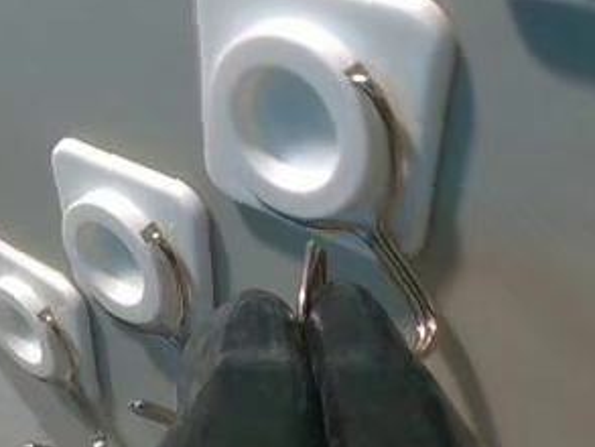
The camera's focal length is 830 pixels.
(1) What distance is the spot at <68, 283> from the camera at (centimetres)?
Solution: The camera is 19.5 cm from the spot at <68, 283>.
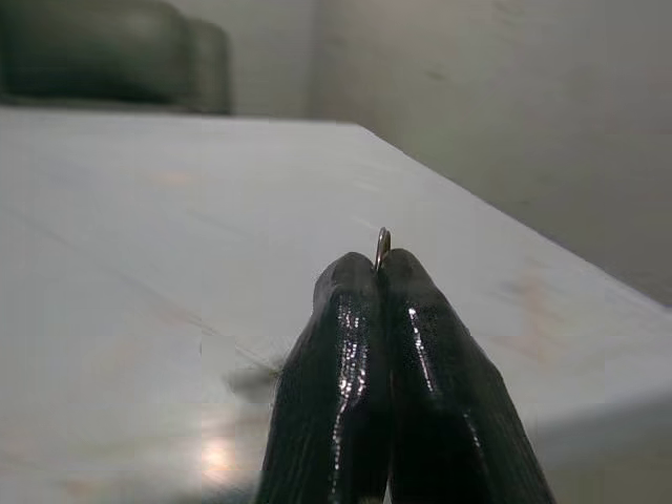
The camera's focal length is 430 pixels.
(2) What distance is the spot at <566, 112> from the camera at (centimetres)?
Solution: The camera is 79.3 cm from the spot at <566, 112>.
